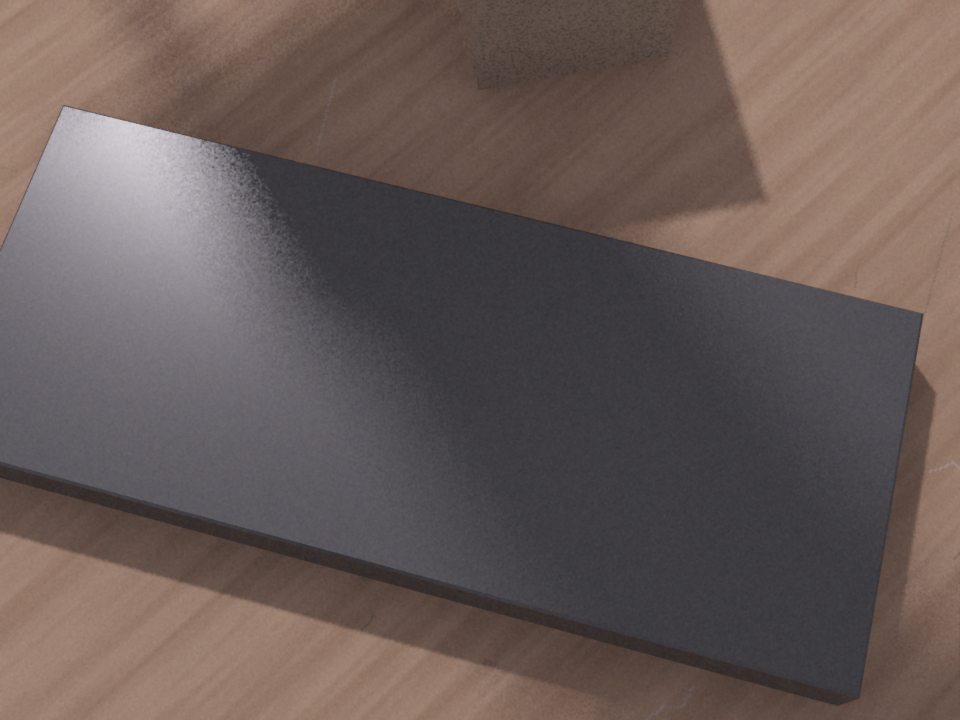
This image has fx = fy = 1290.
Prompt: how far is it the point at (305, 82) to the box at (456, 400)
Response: 4.9 inches

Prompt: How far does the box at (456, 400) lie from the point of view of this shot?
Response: 13.6 inches

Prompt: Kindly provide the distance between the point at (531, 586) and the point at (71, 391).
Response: 5.3 inches

